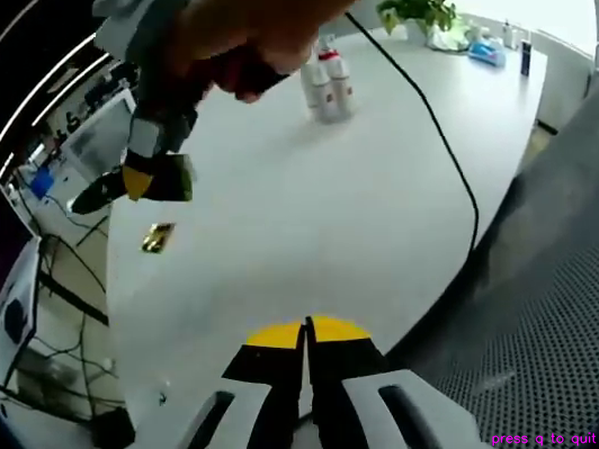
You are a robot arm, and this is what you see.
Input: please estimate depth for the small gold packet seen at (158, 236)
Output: 35.9 centimetres
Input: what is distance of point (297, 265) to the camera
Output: 26.1 centimetres
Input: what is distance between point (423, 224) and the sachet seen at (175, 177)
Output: 26.0 centimetres
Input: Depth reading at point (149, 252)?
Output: 34.1 centimetres
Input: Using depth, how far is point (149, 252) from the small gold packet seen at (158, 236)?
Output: 3.2 centimetres
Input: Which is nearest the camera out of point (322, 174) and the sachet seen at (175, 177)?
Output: the sachet seen at (175, 177)
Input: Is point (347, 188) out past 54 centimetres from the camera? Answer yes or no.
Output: no
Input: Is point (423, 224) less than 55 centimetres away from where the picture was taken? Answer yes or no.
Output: yes
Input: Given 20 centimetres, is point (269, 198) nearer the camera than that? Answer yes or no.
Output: no
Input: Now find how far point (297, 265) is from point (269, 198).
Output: 12.0 centimetres
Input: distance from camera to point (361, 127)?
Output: 39.3 centimetres
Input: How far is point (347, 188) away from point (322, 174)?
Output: 4.9 centimetres
